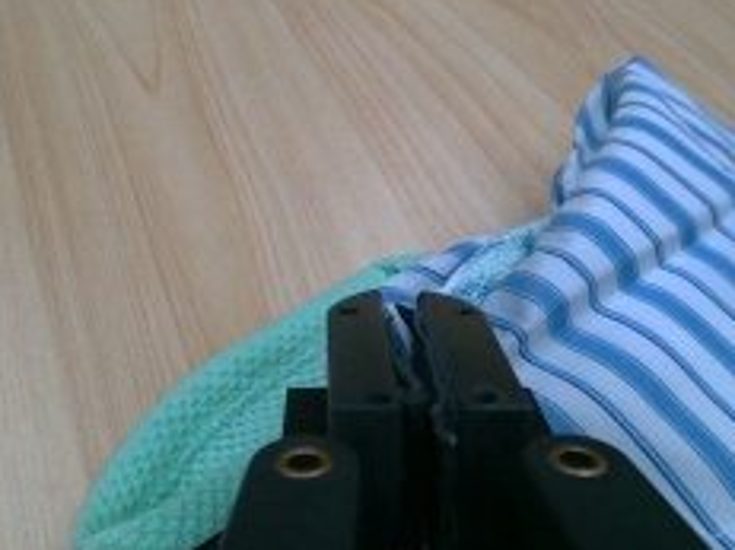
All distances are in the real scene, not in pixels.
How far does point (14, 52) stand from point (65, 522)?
14.7cm

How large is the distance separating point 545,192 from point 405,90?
5.4 cm

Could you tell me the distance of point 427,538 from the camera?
8.3cm

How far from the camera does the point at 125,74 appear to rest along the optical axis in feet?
0.68

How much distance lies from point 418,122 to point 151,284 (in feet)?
0.30

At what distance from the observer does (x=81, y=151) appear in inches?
7.39

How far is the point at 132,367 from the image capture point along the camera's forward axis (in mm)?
153

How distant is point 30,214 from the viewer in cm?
17.3

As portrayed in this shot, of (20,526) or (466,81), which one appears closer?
(20,526)

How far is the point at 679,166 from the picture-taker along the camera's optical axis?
0.17 m

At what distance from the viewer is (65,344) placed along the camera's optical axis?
0.505 feet

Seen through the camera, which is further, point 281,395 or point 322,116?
point 322,116

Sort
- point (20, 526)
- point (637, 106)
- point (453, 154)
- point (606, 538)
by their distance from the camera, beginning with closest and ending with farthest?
point (606, 538), point (20, 526), point (637, 106), point (453, 154)

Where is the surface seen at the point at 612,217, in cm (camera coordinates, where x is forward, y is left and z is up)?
(15.4, -5.4, 1.2)

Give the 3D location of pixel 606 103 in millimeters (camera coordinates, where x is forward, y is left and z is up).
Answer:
(184, -62, 45)

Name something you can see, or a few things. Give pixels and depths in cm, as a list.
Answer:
- striped cloth (685,316): 14.2 cm
- green cloth (195,459): 12.9 cm

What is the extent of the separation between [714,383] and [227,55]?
164 millimetres

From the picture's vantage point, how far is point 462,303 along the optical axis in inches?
4.19
